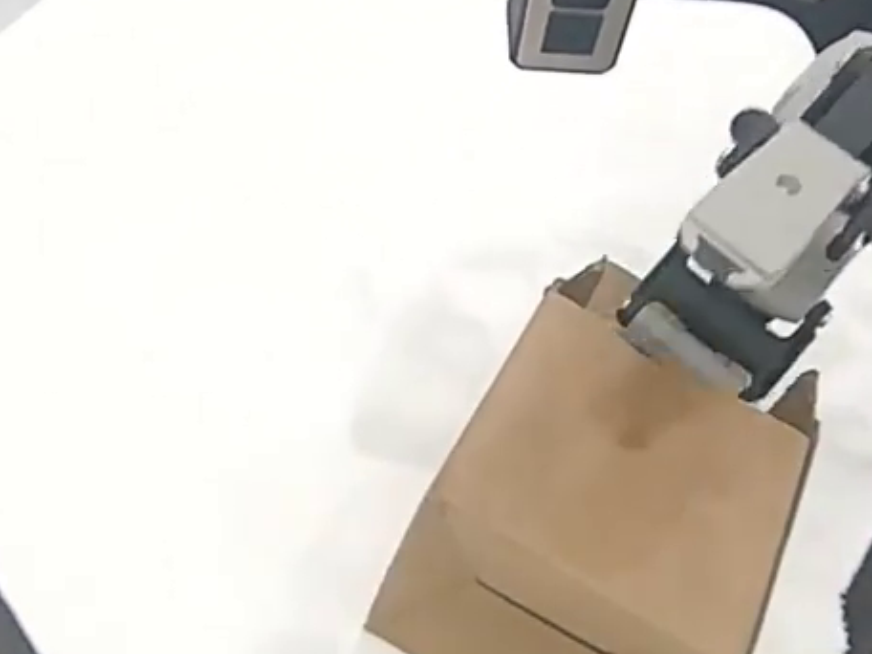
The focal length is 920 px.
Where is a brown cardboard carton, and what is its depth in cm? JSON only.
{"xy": [591, 557], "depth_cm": 20.4}
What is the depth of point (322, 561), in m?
0.276
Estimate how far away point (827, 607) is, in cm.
31.6
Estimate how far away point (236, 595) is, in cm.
26.3
